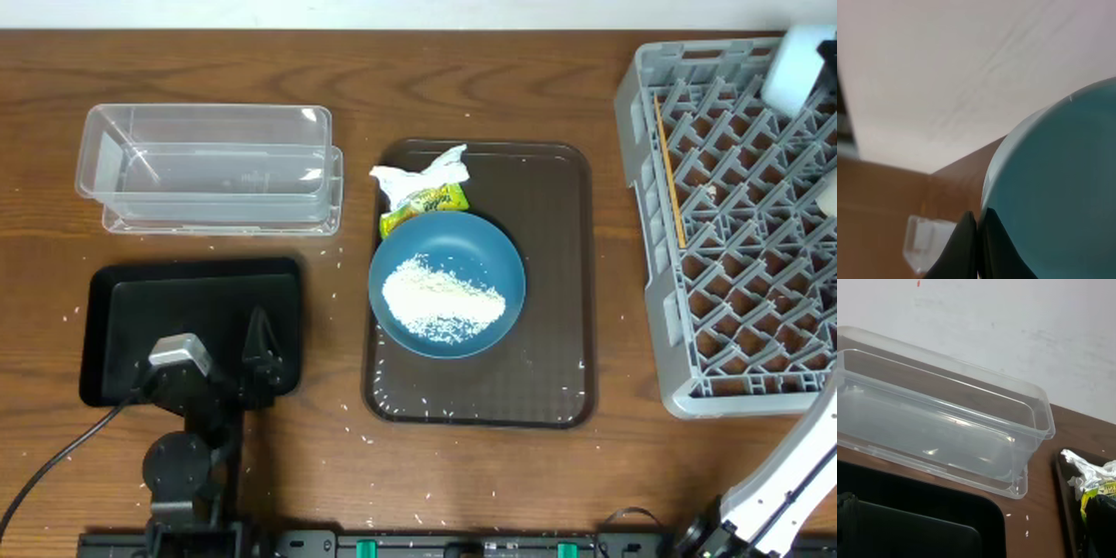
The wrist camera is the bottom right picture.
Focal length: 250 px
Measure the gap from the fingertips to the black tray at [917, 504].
18.4 centimeters
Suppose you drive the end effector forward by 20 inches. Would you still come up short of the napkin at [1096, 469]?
no
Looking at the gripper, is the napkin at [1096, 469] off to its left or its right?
right
